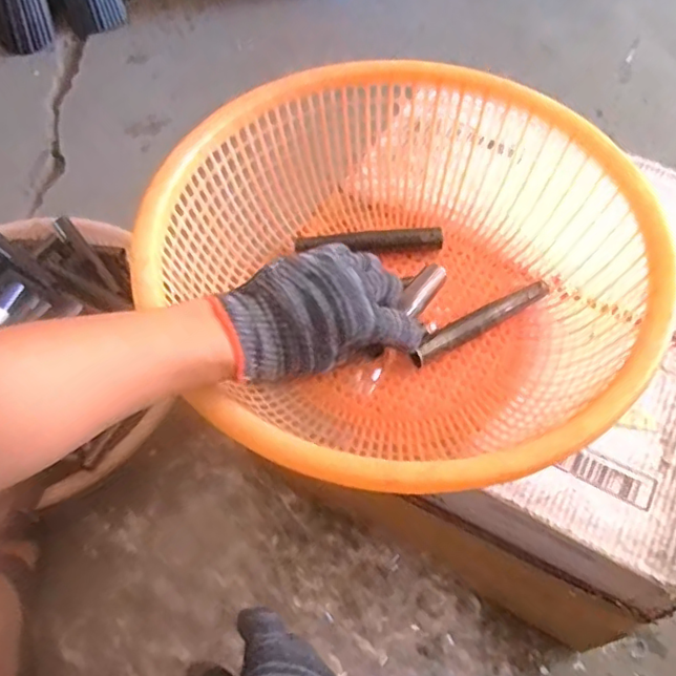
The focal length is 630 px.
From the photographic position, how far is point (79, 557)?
774mm

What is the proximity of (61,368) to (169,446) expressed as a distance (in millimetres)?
529

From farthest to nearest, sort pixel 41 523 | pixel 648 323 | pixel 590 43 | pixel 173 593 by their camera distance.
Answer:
pixel 590 43 → pixel 41 523 → pixel 173 593 → pixel 648 323

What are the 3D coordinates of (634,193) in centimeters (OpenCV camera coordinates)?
(24.1, -11.7, 50.1)

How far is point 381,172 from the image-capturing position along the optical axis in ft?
2.16

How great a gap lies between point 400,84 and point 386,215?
12.9 centimetres

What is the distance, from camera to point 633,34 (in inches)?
49.54

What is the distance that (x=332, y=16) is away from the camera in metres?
1.33

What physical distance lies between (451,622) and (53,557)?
1.567 ft

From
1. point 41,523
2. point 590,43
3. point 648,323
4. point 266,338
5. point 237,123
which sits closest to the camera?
point 266,338

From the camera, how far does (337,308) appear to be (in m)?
0.40

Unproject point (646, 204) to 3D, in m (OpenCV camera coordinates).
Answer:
(0.246, -0.107, 0.490)

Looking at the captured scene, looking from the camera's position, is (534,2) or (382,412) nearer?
(382,412)

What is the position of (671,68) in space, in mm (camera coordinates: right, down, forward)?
(646, -522, 1191)

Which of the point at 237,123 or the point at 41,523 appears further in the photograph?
the point at 41,523

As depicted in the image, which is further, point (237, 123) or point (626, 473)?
point (237, 123)

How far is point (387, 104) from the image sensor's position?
2.022 feet

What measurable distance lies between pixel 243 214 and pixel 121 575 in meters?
0.44

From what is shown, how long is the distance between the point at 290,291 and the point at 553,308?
292 millimetres

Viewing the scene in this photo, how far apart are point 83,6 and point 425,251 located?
1.12m

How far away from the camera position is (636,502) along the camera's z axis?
49.3 centimetres

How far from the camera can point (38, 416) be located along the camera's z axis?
0.31m

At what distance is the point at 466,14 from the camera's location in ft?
4.27
